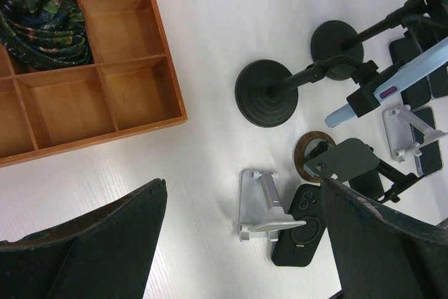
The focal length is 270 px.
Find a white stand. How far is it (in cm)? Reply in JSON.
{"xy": [398, 116], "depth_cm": 55.8}
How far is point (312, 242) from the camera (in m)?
0.45
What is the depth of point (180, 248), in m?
0.40
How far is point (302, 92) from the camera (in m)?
0.48
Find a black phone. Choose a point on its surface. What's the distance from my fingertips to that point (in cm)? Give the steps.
Where the fingertips would meet: at (242, 184), depth ≈ 14.9 cm
Black phone: at (297, 243), depth ≈ 44.1 cm
Forward = object depth − fingertip depth = 44.1 − 14.9 = 29.2 cm
Right of the fingertips ≈ 8.6 cm
Down from the fingertips ≈ 13.4 cm
Straight-line distance = √(forward² + right² + down²) = √(29.2² + 8.6² + 13.4²) = 33.3 cm
